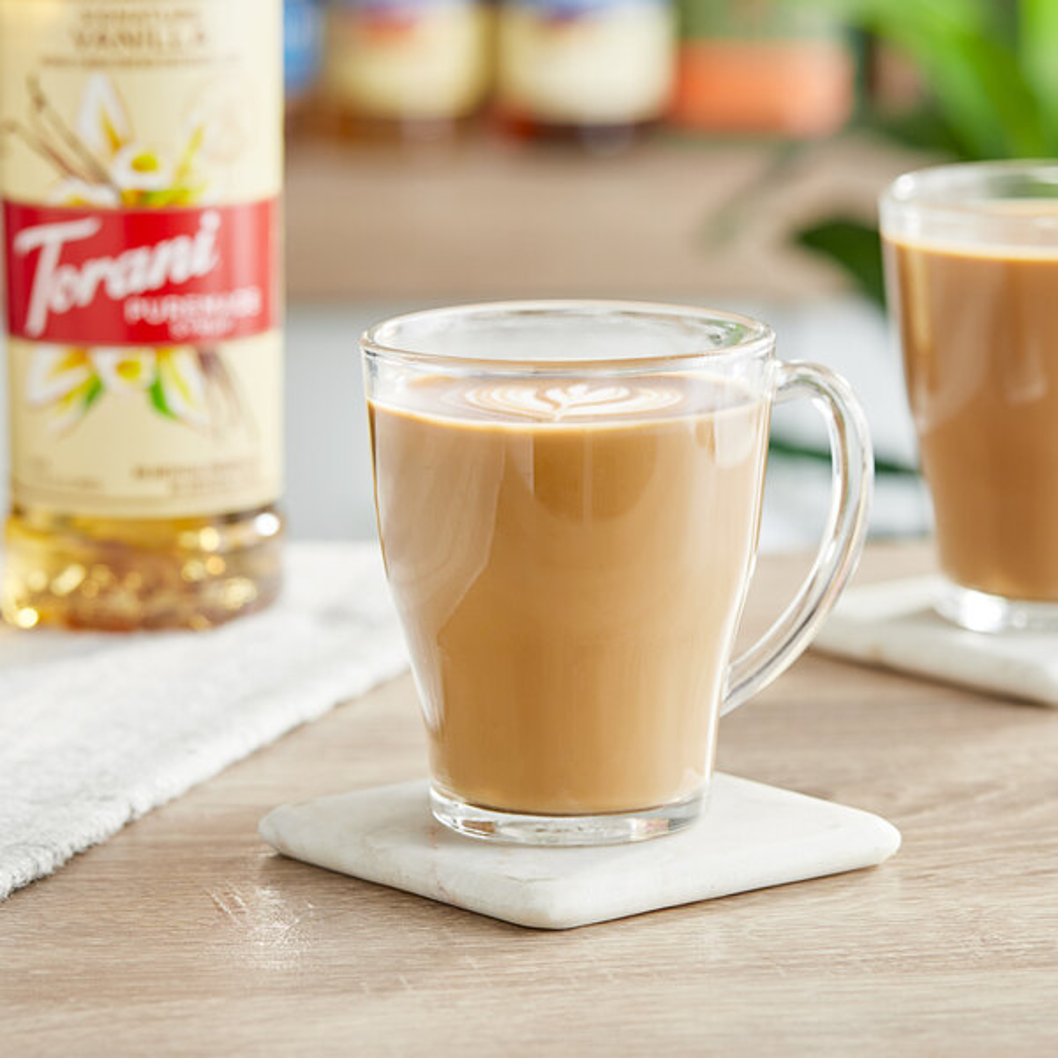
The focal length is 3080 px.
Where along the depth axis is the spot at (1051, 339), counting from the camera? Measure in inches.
30.9 inches

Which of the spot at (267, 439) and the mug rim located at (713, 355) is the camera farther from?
the spot at (267, 439)

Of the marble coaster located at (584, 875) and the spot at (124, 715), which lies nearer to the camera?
the marble coaster located at (584, 875)

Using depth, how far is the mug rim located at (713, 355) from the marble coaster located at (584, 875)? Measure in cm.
10.9 centimeters

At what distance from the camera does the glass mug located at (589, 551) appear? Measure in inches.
24.8 inches

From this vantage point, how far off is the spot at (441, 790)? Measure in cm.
65.8 centimeters

